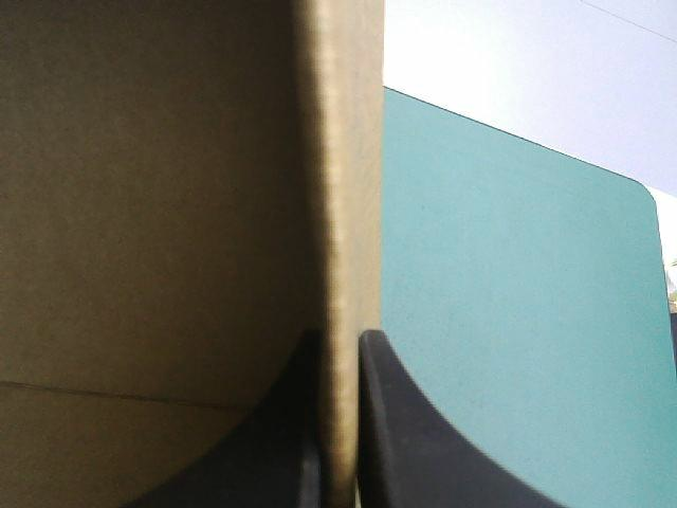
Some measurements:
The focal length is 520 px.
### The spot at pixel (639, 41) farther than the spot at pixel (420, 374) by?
12.9 inches

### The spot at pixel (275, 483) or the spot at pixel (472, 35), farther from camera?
the spot at pixel (472, 35)

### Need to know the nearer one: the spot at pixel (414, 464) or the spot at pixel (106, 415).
the spot at pixel (414, 464)

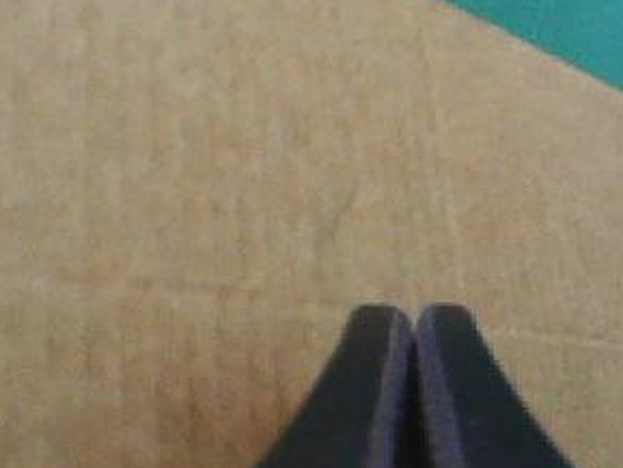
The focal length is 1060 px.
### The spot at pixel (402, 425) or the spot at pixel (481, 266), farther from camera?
the spot at pixel (481, 266)

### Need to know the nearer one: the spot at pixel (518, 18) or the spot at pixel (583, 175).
the spot at pixel (583, 175)

